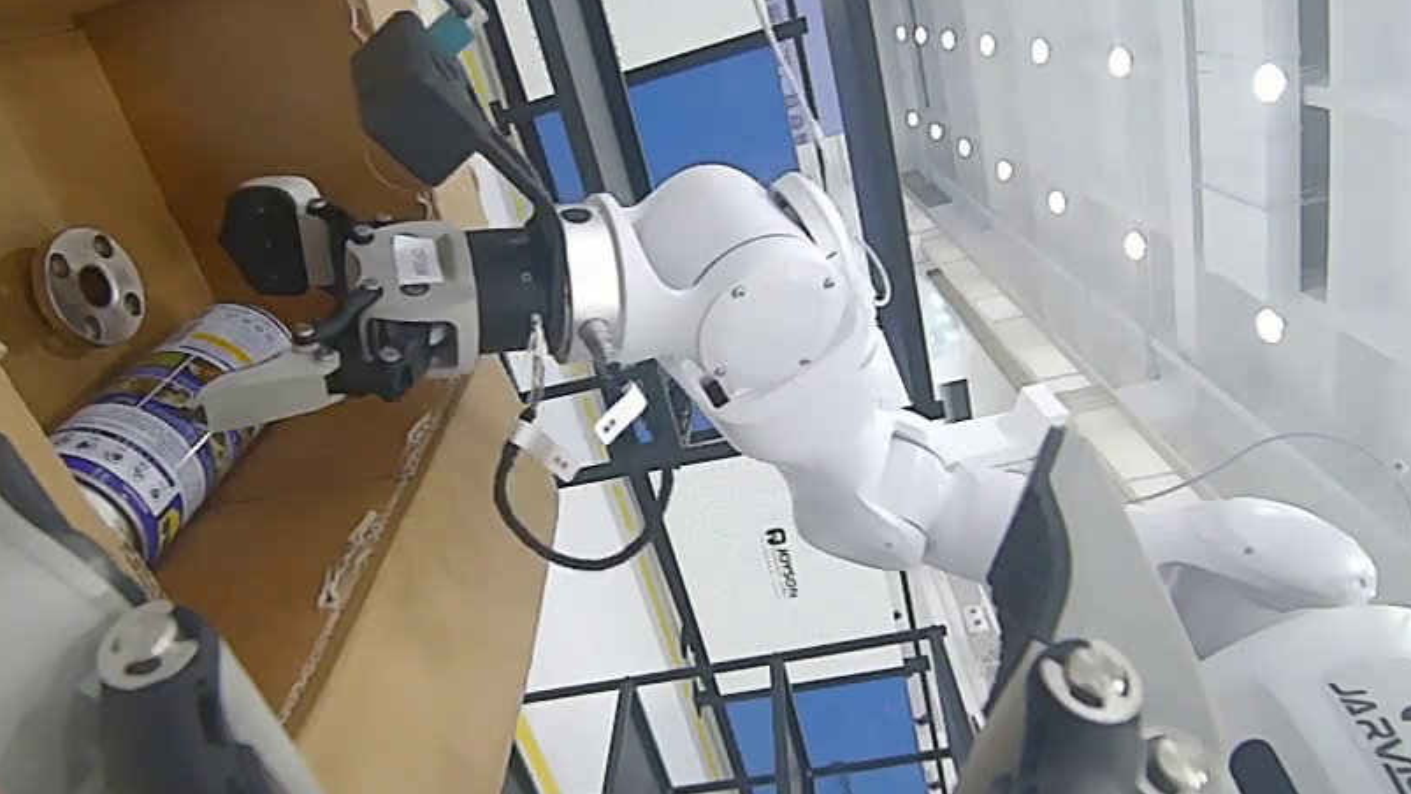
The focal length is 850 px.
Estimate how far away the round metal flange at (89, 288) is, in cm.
36.3
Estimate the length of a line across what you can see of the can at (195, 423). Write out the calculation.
Physical size ≈ 6.3 cm
Edges: (137, 360), (232, 463)
Size in pixels = √((232 − 137)² + (463 − 360)²) = 140 px
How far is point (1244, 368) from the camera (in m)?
4.807
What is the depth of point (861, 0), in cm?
92.2
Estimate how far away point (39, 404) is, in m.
0.363
